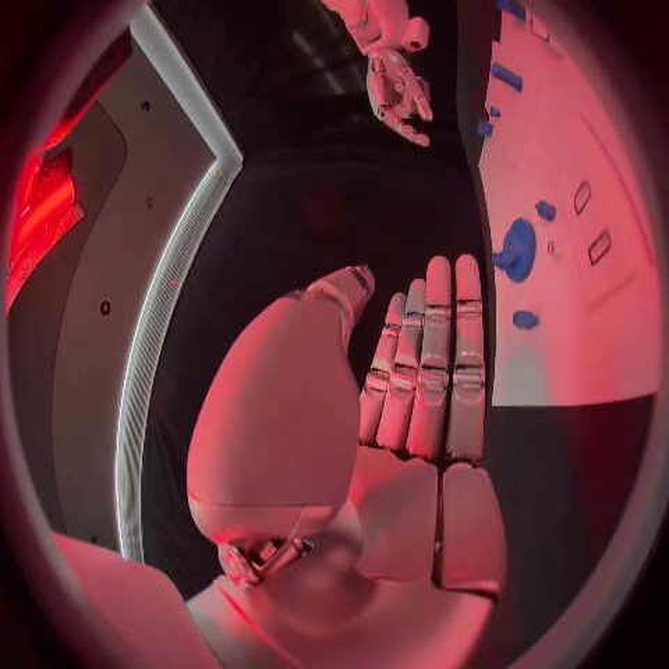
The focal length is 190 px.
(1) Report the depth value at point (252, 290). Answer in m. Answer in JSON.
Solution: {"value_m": 0.801}
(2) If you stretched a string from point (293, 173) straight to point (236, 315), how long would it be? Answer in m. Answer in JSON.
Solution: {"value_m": 0.715}
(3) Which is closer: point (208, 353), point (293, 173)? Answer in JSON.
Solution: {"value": "point (208, 353)"}
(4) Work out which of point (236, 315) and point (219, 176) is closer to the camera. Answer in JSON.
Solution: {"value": "point (236, 315)"}
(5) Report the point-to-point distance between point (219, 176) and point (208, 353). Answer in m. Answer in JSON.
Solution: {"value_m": 1.043}
